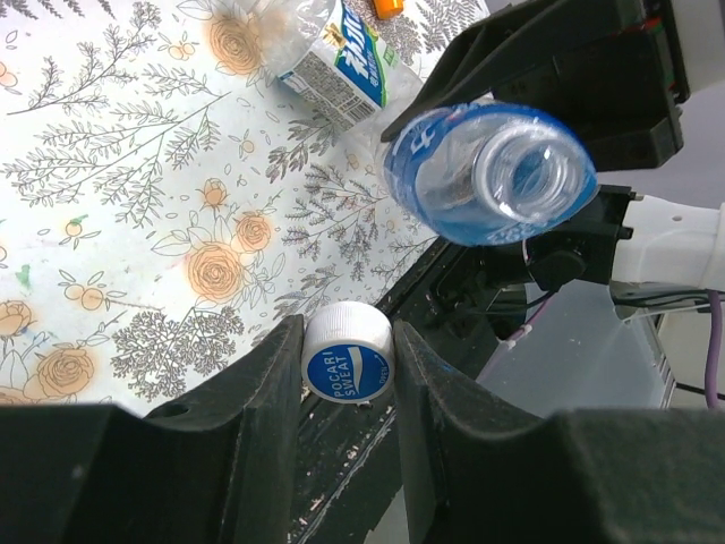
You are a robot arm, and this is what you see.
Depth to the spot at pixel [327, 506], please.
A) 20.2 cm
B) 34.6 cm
B)
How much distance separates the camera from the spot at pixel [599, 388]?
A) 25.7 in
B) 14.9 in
A)
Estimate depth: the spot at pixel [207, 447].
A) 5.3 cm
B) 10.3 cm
A)
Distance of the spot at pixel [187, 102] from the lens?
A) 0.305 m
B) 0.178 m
A)
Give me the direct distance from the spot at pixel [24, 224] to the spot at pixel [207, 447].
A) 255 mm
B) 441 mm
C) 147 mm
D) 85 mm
A)
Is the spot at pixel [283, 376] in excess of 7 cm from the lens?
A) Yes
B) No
A)
